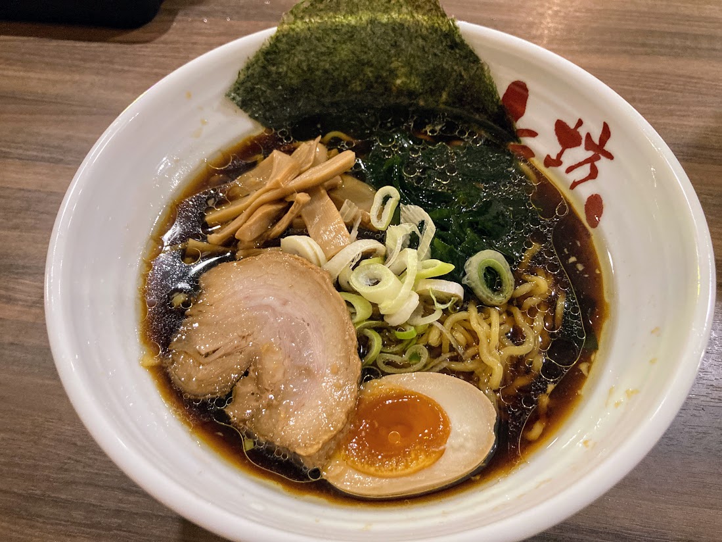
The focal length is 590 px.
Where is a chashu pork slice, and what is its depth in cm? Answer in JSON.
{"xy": [272, 350], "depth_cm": 18.6}
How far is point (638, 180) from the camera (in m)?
0.19
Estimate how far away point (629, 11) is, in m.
0.28
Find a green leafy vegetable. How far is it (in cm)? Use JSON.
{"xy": [457, 190], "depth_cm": 22.3}
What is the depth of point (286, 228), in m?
0.21
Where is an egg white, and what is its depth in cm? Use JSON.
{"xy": [458, 444], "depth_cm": 17.5}
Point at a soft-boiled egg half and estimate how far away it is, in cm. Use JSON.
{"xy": [413, 436], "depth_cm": 17.5}
